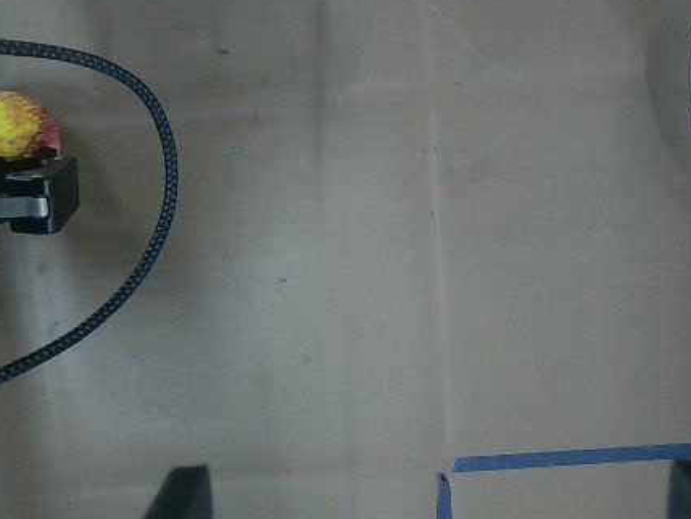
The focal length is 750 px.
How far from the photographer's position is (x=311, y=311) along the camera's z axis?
47.1 centimetres

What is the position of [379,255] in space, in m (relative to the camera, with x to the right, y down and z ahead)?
(0.021, -0.003, 0.461)

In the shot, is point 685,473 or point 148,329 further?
point 148,329

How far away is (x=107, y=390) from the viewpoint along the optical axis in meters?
0.489

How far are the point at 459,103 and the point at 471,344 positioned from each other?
149 mm

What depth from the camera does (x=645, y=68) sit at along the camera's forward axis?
0.427 m

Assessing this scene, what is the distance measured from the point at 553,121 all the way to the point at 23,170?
0.961ft

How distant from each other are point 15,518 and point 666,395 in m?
0.429

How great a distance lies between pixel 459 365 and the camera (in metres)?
0.473

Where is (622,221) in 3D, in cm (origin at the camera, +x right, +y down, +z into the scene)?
(16.9, -2.3, 44.8)

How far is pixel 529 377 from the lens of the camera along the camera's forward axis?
472mm

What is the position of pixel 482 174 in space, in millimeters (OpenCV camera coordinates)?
(83, -51, 447)

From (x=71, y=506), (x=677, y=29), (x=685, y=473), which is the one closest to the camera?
(x=685, y=473)

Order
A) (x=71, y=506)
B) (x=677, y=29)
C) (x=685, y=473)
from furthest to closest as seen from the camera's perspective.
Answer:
(x=71, y=506), (x=677, y=29), (x=685, y=473)

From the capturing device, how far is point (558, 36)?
42.6 centimetres

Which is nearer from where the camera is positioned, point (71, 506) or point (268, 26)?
point (268, 26)

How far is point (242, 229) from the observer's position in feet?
1.516

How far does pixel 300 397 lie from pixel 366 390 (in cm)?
4.2

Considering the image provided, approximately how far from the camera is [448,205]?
0.452 metres

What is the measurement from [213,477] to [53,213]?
0.223m

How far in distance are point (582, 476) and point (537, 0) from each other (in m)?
0.299

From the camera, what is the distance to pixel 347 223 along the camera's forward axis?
0.458 meters

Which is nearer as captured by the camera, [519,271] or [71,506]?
[519,271]
